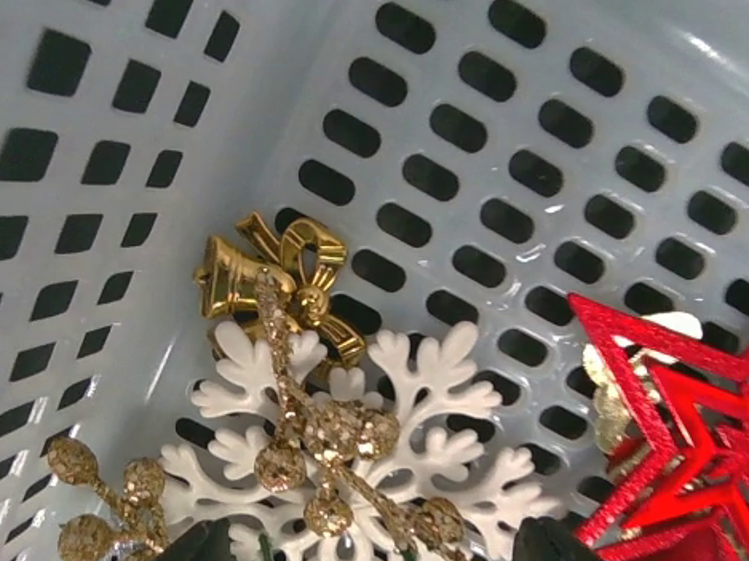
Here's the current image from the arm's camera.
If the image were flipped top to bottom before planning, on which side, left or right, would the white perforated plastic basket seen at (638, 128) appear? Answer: right
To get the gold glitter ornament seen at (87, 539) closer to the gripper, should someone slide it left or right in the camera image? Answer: right
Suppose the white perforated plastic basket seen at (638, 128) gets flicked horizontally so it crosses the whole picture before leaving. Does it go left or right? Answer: left
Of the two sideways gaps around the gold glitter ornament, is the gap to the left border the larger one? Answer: no
